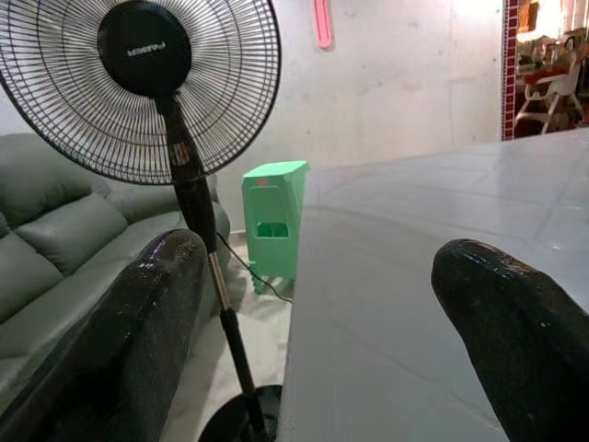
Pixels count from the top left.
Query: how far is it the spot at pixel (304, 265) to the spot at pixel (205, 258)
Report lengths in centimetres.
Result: 30.5 cm
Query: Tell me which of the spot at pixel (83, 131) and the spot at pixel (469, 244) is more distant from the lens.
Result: the spot at pixel (83, 131)
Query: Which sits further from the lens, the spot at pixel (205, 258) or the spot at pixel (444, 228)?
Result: the spot at pixel (444, 228)
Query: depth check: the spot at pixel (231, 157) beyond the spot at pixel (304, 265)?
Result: yes
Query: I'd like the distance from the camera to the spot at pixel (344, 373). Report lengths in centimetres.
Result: 24.7 cm
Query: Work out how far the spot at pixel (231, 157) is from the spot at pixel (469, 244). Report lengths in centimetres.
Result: 61.6 cm
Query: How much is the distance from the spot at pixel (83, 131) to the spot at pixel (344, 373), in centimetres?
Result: 53.4 cm
